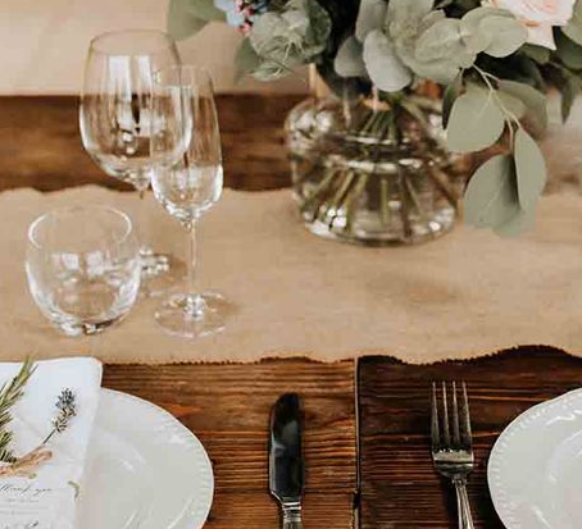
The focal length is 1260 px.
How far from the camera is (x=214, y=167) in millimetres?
1154

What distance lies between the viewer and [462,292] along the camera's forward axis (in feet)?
3.96

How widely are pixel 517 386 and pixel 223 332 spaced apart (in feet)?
0.89

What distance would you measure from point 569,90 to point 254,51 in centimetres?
32

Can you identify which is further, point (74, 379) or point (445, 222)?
point (445, 222)

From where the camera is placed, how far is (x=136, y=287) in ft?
3.66

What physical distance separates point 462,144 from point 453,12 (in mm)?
159

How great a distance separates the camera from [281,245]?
130cm

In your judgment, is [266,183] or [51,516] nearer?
[51,516]

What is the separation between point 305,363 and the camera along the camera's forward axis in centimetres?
110

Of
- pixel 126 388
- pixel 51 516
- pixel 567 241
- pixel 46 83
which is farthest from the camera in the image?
pixel 46 83

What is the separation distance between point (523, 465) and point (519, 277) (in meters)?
0.34

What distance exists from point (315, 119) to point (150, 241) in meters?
0.21

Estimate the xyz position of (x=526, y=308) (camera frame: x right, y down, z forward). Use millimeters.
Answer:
(223, 41, 1184)

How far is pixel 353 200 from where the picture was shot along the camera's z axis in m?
1.29

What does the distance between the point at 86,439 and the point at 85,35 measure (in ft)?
10.7

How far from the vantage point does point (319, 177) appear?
4.27 feet

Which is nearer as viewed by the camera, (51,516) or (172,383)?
(51,516)

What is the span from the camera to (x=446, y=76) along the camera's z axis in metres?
1.06

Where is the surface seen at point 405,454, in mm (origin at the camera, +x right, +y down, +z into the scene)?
(88, 146, 969)

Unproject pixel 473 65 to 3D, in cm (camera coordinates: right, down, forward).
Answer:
(16, -18, 110)

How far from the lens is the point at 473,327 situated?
115 centimetres

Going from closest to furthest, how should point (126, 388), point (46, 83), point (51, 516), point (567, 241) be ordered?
point (51, 516)
point (126, 388)
point (567, 241)
point (46, 83)
